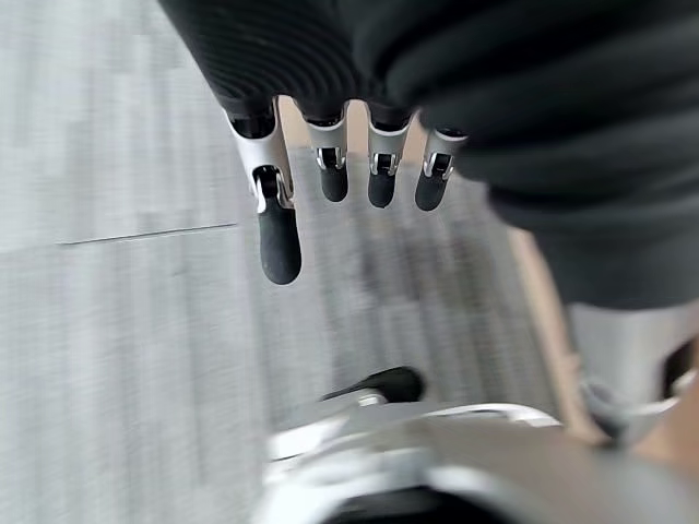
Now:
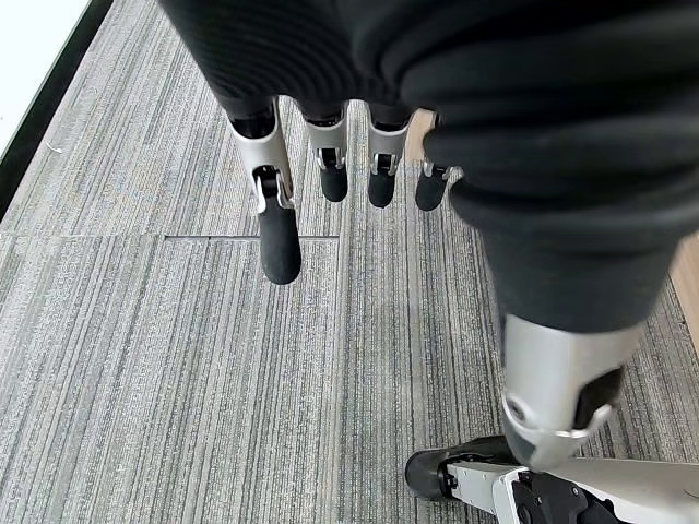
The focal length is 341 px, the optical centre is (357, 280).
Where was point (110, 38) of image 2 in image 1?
out of view
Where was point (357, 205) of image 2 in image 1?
hidden
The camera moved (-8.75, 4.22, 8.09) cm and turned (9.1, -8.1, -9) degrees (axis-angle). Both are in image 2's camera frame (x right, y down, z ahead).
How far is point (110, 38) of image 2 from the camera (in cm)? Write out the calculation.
Same point in image 1: out of view, so can't triangulate
Depth ≈ 82.1 cm
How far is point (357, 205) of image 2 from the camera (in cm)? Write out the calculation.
Same point in image 1: hidden, so can't triangulate
Depth ≈ 60.3 cm
